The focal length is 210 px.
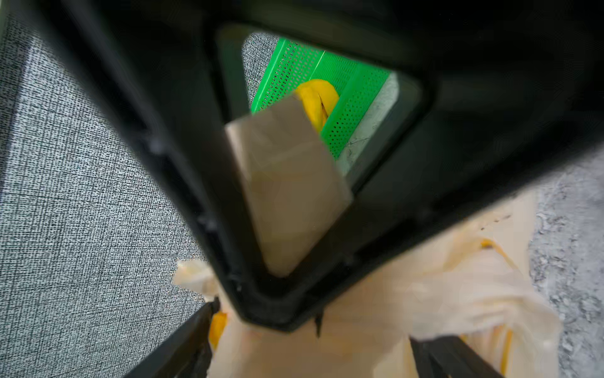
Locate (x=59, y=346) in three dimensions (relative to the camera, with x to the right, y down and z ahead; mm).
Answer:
(-514, 296, 435)

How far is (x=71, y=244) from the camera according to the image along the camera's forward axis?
414 mm

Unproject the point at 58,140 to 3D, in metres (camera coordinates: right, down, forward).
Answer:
(-0.447, -0.089, 0.377)

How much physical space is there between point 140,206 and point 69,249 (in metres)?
0.132

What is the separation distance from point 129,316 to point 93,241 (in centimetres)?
20.0

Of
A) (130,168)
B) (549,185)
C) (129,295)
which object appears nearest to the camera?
(549,185)

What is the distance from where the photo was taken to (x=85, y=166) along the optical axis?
1.330 ft

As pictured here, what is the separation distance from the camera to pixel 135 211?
0.473 m

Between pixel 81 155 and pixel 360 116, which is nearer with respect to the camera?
pixel 360 116

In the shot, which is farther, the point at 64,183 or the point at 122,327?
the point at 122,327

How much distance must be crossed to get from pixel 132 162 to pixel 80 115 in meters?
0.105

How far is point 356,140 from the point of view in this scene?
14.63 inches

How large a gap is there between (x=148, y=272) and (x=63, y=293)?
0.136 metres

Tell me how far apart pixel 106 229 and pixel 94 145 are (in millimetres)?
164

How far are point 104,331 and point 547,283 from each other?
78.1 cm

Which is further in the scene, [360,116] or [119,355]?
[119,355]

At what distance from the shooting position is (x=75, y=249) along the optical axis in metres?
0.420

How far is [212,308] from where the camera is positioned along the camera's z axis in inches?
3.32

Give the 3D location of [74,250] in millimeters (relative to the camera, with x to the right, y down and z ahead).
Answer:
(-467, 107, 420)

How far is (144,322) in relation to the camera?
21.02 inches

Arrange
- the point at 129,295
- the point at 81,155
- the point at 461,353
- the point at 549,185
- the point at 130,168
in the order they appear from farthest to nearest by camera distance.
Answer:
the point at 129,295 > the point at 130,168 > the point at 81,155 > the point at 549,185 > the point at 461,353

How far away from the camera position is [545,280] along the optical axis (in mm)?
203

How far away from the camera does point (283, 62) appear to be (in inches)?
17.59
